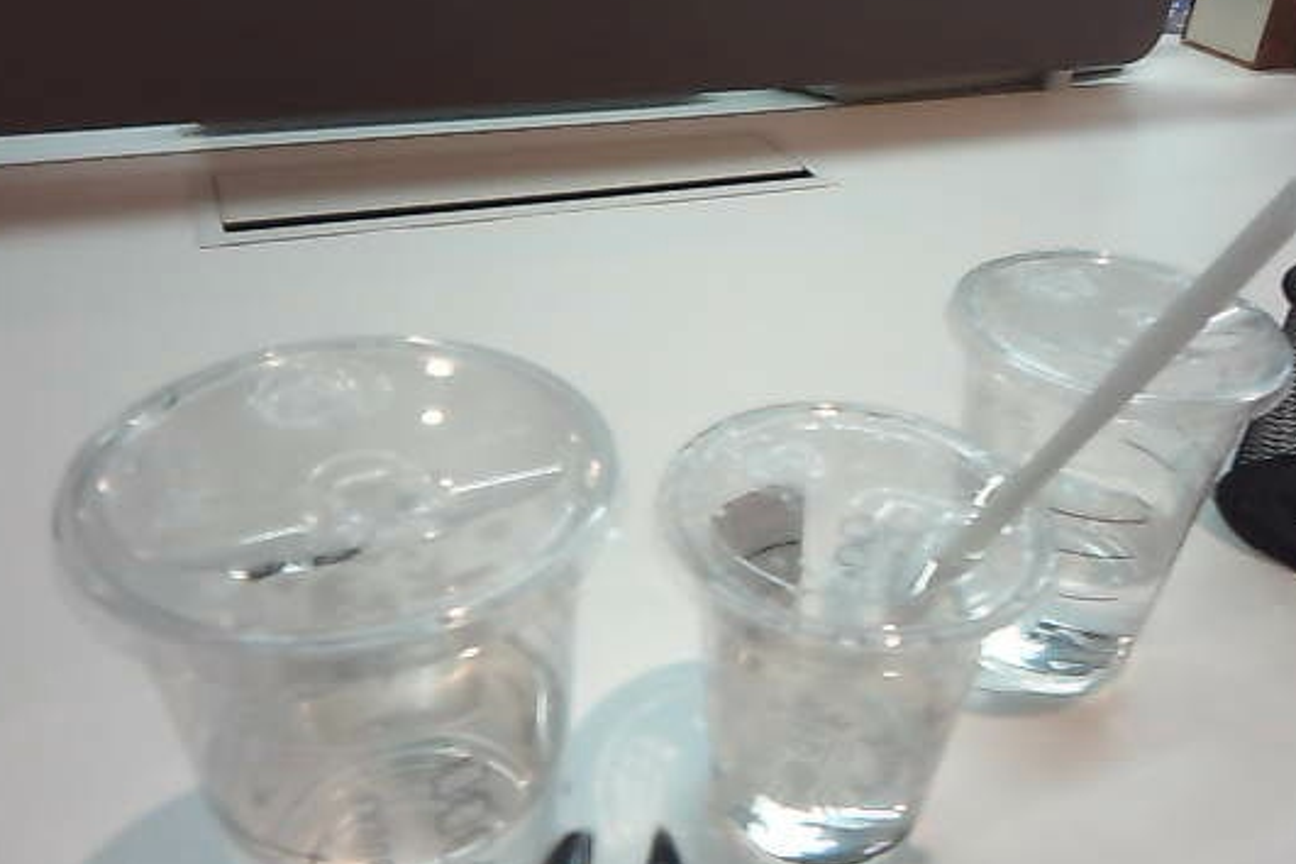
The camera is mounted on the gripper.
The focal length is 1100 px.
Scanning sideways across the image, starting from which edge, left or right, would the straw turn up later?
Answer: left
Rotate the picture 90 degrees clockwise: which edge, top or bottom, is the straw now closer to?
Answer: bottom
